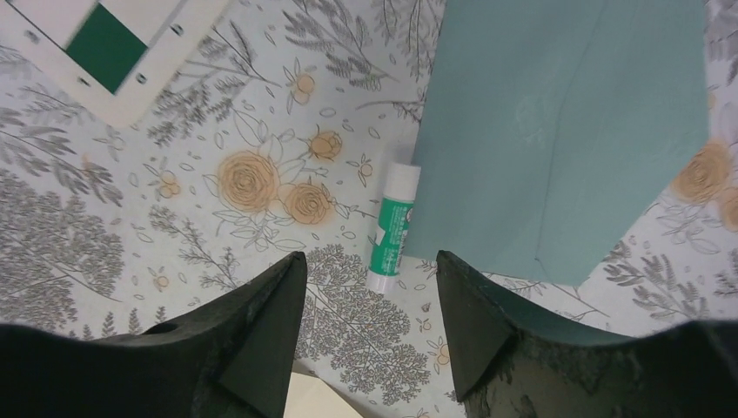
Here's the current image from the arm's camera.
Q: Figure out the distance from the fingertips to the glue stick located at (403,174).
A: It's 8.7 cm.
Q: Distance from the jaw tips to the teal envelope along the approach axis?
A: Approximately 10.8 cm.
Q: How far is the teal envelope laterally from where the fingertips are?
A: 12.0 cm right to line up with the teal envelope.
